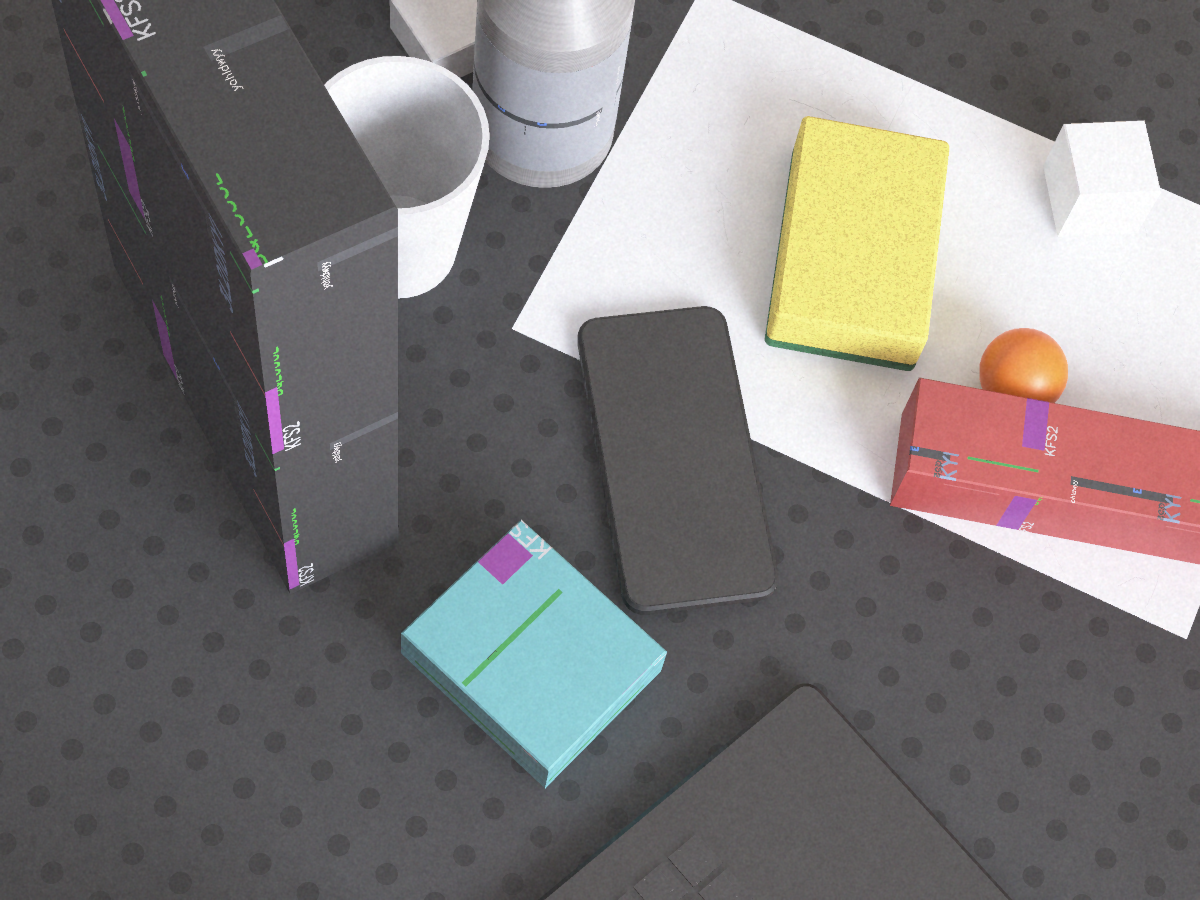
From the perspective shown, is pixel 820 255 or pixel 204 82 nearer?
pixel 204 82

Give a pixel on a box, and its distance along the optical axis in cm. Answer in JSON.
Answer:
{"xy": [251, 259], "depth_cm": 72.7}

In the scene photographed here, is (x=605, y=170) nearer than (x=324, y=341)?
No

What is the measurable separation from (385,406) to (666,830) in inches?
8.65

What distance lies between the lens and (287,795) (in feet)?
3.130

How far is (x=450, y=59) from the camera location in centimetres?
108.3

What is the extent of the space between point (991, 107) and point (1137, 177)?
0.298ft

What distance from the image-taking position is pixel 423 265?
1.021m

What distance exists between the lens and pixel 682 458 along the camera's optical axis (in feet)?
3.352

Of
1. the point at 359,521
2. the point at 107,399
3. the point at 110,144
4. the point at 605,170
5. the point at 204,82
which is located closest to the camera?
the point at 204,82

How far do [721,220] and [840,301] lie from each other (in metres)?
0.082

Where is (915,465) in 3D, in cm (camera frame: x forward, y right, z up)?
(99.5, 13.7, -0.7)

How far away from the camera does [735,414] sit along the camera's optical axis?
103.3 cm

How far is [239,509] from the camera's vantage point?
1004 mm

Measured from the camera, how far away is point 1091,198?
1.061 metres

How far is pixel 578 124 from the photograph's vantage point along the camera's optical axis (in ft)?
3.403

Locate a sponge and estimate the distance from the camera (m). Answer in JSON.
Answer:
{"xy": [858, 244], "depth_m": 1.047}

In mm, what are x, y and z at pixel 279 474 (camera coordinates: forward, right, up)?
(873, -122, -9)

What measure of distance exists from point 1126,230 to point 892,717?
0.274 metres
